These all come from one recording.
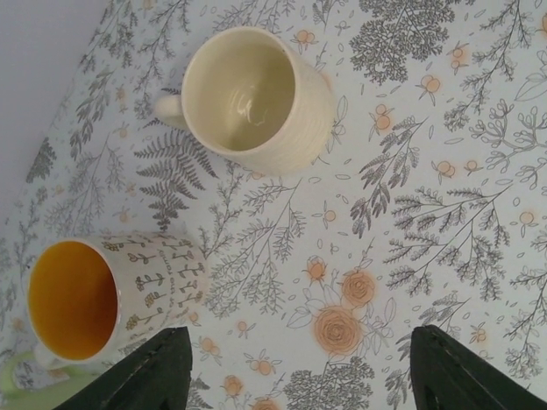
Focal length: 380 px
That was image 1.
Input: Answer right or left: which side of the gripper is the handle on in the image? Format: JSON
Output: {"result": "left"}
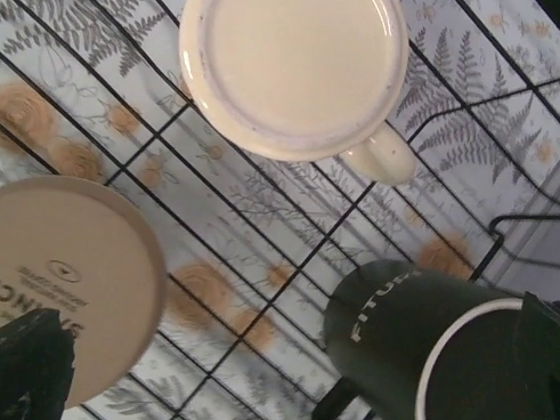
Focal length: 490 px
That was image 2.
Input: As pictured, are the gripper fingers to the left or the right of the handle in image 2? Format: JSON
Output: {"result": "left"}
